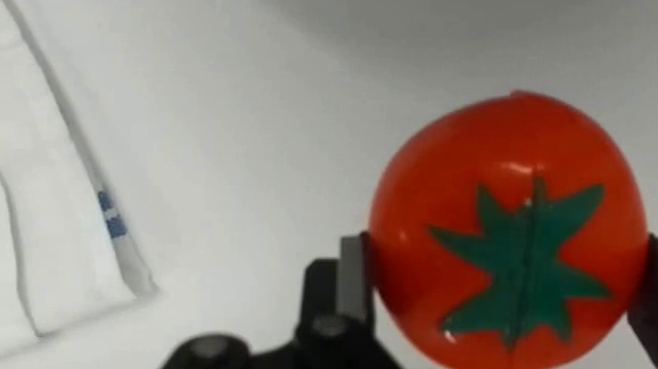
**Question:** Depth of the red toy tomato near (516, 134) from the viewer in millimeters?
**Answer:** 140 mm

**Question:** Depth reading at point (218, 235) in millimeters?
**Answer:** 358 mm

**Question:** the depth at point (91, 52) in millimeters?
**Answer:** 330 mm

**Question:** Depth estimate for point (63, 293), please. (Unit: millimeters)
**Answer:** 357 mm

